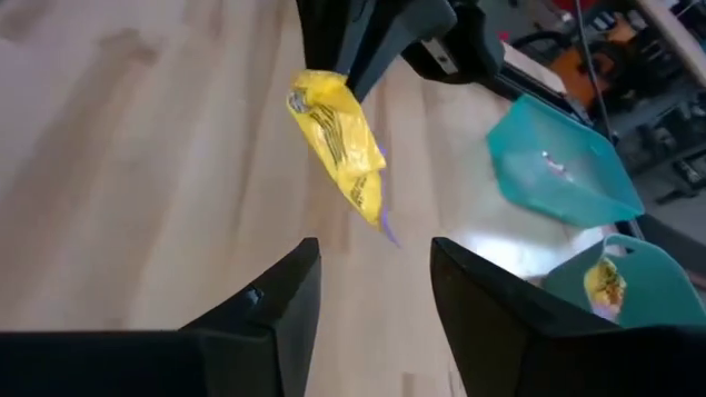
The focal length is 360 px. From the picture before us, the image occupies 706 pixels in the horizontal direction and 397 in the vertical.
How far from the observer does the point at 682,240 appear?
2.81 m

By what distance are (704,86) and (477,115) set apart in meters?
2.65

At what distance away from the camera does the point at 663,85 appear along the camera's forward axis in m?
2.49

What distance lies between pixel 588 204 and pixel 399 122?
0.25m

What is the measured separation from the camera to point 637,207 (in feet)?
1.46

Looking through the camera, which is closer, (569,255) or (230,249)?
(230,249)

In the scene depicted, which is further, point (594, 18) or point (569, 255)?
point (594, 18)

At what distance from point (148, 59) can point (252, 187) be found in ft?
0.43

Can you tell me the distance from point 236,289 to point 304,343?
0.533 feet

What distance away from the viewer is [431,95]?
1.512 feet

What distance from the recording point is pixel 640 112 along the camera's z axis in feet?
8.11

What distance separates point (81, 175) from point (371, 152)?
18.1cm

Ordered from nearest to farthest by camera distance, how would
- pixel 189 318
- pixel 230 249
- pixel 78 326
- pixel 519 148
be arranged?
pixel 78 326 → pixel 189 318 → pixel 230 249 → pixel 519 148

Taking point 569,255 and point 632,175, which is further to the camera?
point 632,175

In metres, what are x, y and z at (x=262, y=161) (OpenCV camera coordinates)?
(-0.070, -0.029, 0.283)

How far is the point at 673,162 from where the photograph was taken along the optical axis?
281.3 centimetres

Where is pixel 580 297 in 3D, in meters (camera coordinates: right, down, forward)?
(0.208, 0.090, 0.329)

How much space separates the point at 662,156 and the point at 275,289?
11.876 ft

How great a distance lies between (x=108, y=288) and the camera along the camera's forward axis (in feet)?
0.63

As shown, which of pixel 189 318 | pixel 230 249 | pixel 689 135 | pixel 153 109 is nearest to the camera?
pixel 189 318

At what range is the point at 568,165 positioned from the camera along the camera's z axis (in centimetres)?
53.8

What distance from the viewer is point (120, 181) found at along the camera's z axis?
0.729 feet

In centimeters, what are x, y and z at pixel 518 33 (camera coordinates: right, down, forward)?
(147.0, -145.9, 317.9)
